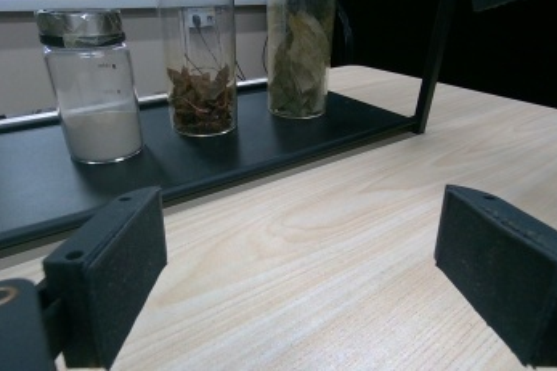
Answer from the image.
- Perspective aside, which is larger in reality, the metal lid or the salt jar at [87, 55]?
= salt jar
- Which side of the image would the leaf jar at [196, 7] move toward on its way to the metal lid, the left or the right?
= left
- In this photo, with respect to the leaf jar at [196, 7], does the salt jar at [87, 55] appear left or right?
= left
